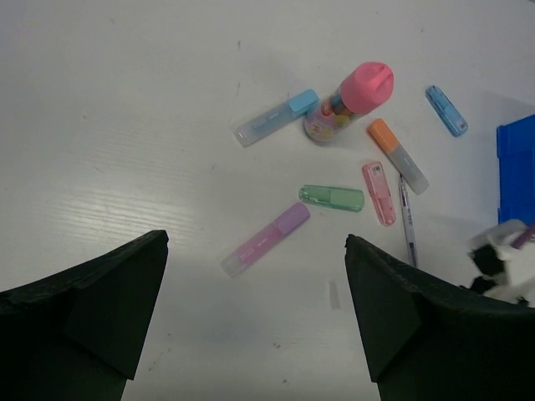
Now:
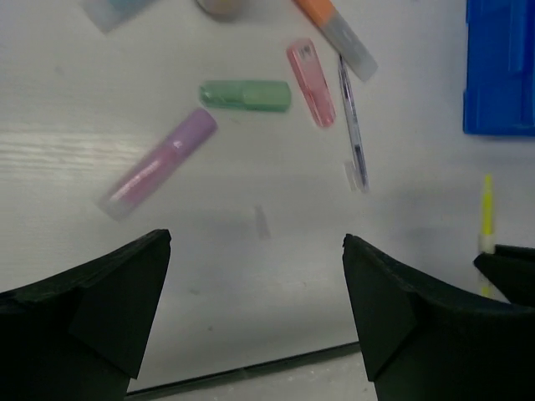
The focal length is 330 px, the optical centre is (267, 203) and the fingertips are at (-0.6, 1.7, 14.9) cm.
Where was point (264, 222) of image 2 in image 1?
[336, 296]
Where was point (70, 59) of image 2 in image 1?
[221, 162]
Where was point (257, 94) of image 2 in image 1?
[339, 197]
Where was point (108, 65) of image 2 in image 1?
[243, 168]
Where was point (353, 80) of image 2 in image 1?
[409, 193]
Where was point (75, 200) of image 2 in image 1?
[206, 258]
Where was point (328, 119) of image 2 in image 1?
[390, 220]
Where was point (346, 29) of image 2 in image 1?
[406, 156]
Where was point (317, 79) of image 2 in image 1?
[383, 190]
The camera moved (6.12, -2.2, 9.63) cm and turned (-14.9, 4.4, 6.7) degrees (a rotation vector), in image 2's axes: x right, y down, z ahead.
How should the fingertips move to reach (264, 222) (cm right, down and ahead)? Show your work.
In image 1: (336, 296)
Lens distortion: small
Corrected for the turn = (336, 296) rotated by (14.9, -4.4, -6.7) degrees = (313, 201)
Shift in x = 313 − 264 = 49 px
Pixels from centre = 313 − 267 = 46 px
Depth = (focal length × move right − pixels from centre × move ahead) / shift = (330 × 6.12 − 46 × 9.63) / 49 = (2019.6 − 442.98) / 49 = 1576.62 / 49 = 32.2 cm
Right of the camera = (x − centre x) × depth / focal length = (264 − 267) × 32.2 / 330 = -0.3 cm
Down from the camera = (y − centre y) × depth / focal length = (222 − 203) × 32.2 / 330 = 1.9 cm
From the fingertips = (right, down, depth) − fingertips = (-0.3, 1.9, 32.2) − (-0.6, 1.7, 14.9) = (0.3, 0.2, 17.3) cm
Would closing now pinch that exact spot? no
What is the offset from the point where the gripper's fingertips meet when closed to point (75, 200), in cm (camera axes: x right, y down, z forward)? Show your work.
In image 1: (206, 258)
Lens distortion: small
Corrected for the turn = (206, 258) rotated by (14.9, -4.4, -6.7) degrees = (182, 180)
Shift in x = 182 − 75 = 107 px
Pixels from centre = 182 − 267 = -85 px
Depth = (focal length × move right − pixels from centre × move ahead) / shift = (330 × 6.12 − (-85) × 9.63) / 107 = (2019.6 − (-818.55)) / 107 = 2838.15 / 107 = 26.5 cm
Right of the camera ≈ -15.6 cm
Down from the camera ≈ -0.3 cm
From the fingertips = (right, down, depth) − fingertips = (-15.6, -0.3, 26.5) − (-0.6, 1.7, 14.9) = (-15.0, -2.0, 11.6) cm
Would closing now pinch that exact spot? no
